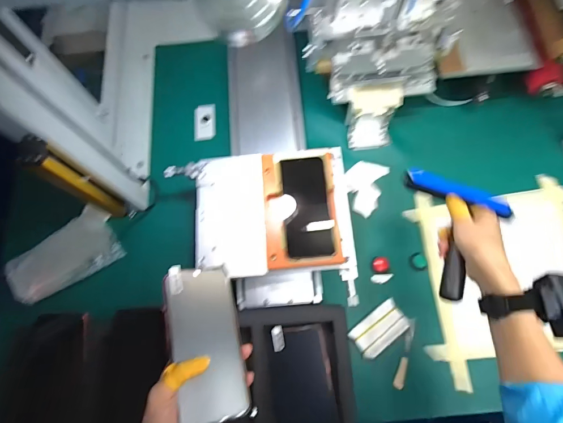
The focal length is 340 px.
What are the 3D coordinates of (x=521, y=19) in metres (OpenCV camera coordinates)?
(0.422, -0.337, 0.598)

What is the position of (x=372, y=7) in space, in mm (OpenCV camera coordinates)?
(127, -282, 473)

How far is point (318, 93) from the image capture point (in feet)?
2.24

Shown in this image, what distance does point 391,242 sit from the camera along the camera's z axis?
24.46 inches

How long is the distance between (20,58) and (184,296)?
33.6 cm

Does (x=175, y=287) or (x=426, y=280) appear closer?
(x=175, y=287)

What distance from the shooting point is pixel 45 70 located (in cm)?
44.4

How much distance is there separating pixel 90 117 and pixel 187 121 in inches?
7.99

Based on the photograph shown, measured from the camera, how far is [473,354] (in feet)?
1.80

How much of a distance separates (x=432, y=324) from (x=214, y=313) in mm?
388

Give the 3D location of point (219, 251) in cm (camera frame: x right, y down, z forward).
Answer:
(-9.7, 6.2, 53.1)

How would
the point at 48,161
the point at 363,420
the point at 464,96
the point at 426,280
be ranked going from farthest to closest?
the point at 464,96
the point at 426,280
the point at 363,420
the point at 48,161

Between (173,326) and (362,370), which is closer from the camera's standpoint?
(173,326)

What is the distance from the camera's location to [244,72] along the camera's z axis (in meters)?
0.66

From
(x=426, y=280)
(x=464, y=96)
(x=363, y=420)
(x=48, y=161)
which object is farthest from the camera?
(x=464, y=96)

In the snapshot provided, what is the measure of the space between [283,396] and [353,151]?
44.9 centimetres

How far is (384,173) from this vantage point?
2.156 ft

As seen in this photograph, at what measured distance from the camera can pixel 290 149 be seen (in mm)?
612

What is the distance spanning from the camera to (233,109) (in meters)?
0.64

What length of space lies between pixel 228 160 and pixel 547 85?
59.5cm

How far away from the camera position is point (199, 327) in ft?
1.24

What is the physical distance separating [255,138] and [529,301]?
0.47 meters

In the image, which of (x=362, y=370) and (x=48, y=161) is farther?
(x=362, y=370)
